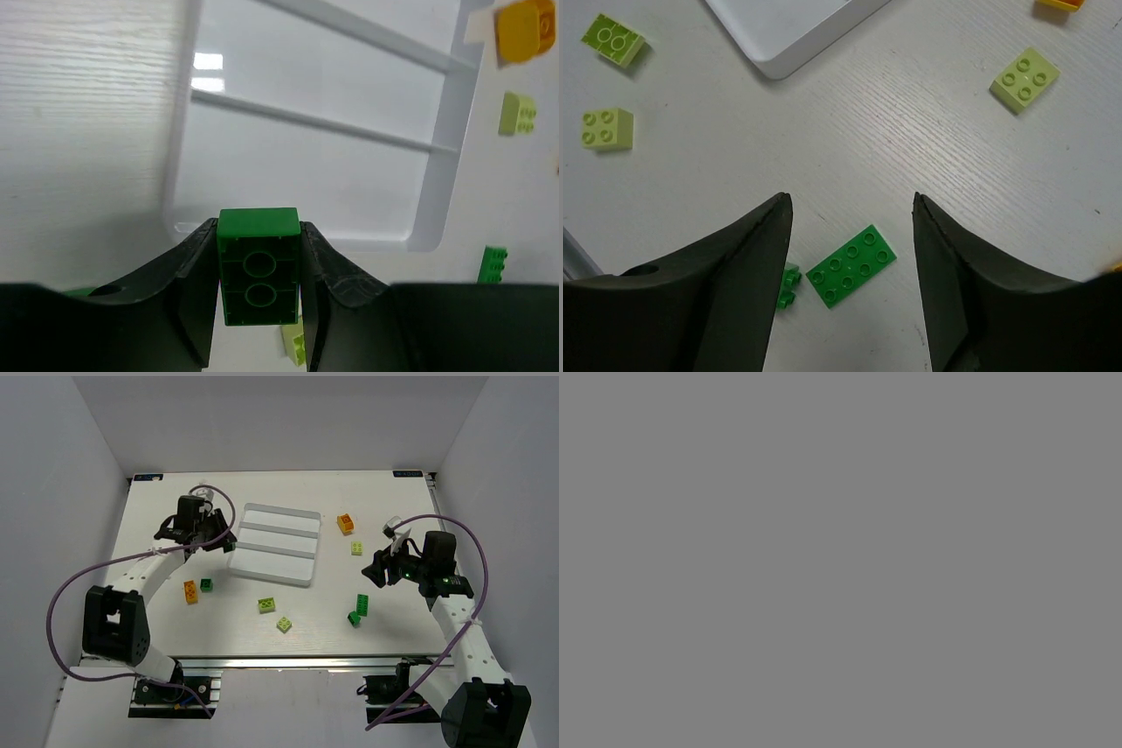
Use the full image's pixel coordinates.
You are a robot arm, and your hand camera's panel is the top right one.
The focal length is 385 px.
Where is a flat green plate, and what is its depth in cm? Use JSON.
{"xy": [851, 266], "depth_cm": 28.6}
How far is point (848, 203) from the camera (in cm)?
30.4
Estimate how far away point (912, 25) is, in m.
0.33
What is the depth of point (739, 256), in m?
0.09
